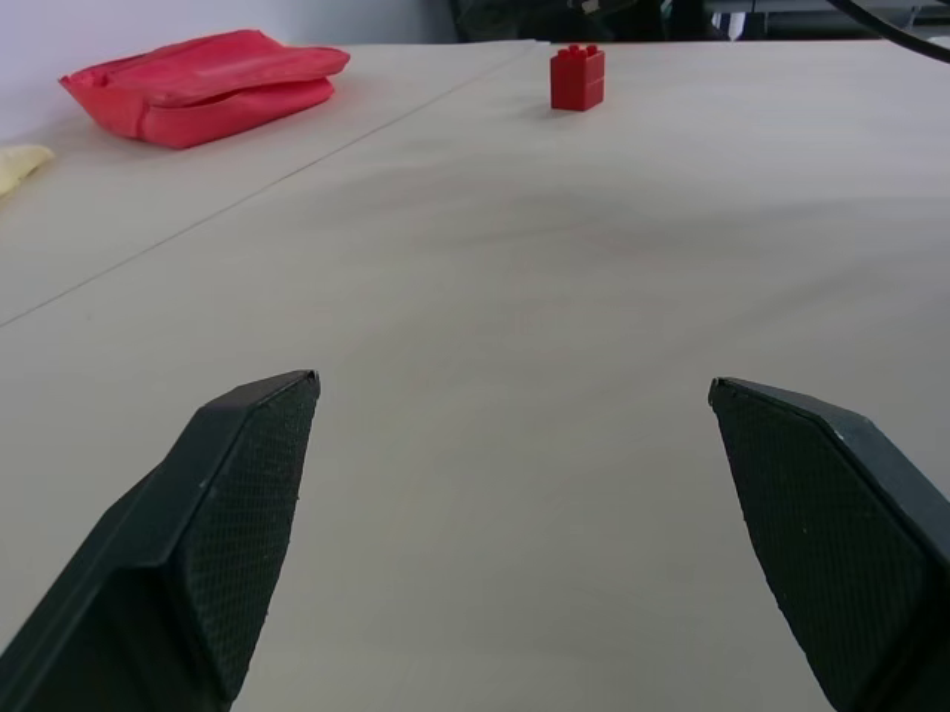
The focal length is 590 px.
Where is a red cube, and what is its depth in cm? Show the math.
Position in the image: (576, 79)
Opposite edges: (577, 45), (577, 111)
Span in the image = 111 - 45 = 66 px
Physical span ≈ 5.2 cm
Depth = focal length × physical span / span in the image = 590 × 5.2 / 66 = 46.5 cm
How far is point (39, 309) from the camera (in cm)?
31.7
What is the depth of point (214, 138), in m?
0.539
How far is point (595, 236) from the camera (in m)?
0.304
